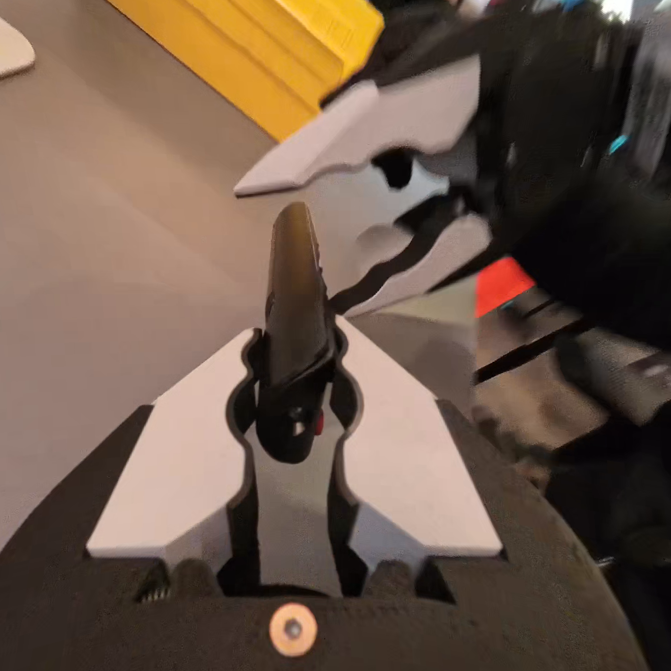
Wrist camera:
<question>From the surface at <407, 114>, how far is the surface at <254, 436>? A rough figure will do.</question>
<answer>18 centimeters</answer>
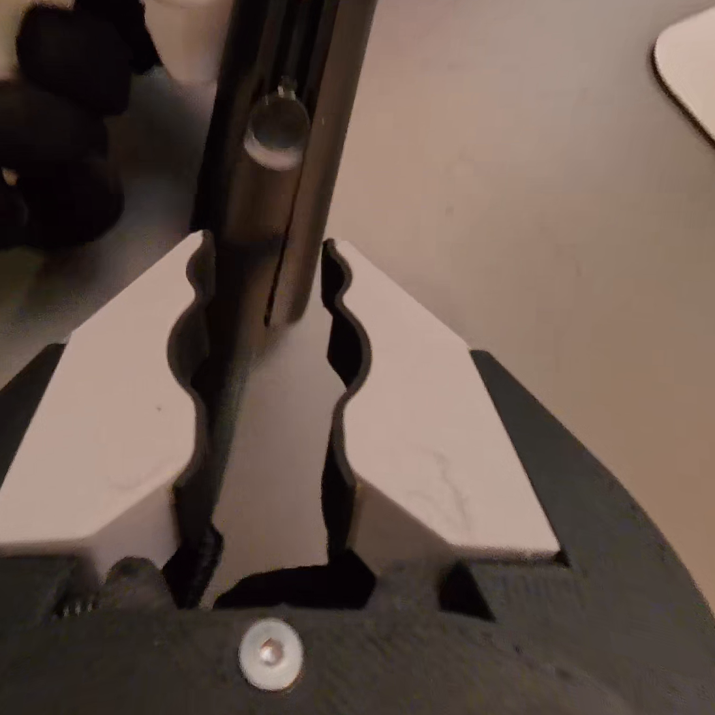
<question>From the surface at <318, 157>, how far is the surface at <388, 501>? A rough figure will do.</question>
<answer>11 centimeters</answer>
